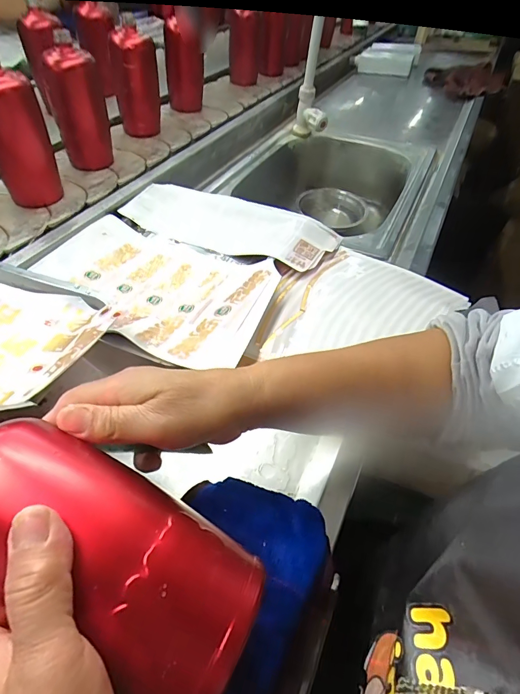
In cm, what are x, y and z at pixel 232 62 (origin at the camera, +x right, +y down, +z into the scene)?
(-8.2, -86.3, 118.0)

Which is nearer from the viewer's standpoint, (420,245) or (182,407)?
(182,407)

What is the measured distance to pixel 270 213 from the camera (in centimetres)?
62.9

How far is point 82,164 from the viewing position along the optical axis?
70.4 centimetres

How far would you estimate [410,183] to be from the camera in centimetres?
73.9

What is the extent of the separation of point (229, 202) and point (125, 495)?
1.786 ft

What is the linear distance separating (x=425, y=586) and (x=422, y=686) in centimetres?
4.0

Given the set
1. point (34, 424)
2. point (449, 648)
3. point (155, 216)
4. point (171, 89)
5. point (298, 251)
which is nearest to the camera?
point (449, 648)

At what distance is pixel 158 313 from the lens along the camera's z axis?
479 millimetres

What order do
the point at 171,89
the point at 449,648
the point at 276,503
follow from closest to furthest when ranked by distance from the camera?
the point at 449,648 → the point at 276,503 → the point at 171,89

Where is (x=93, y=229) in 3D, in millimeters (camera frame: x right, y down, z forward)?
(-246, -173, 573)

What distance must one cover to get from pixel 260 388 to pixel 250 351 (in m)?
0.20

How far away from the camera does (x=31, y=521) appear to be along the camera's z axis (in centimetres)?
16.2

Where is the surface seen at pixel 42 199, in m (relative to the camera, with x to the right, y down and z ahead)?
(-0.343, -0.232, 0.613)

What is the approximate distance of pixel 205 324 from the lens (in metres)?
0.45

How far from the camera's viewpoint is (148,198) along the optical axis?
2.161 ft

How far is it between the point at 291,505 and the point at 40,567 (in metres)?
0.17

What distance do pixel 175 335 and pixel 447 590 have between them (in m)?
0.34

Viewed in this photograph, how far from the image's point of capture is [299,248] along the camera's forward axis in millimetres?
558

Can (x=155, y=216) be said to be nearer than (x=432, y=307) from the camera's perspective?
No

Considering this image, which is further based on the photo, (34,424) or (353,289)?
(353,289)

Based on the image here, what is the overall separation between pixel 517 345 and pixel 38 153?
655 millimetres

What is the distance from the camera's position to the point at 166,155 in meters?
0.76
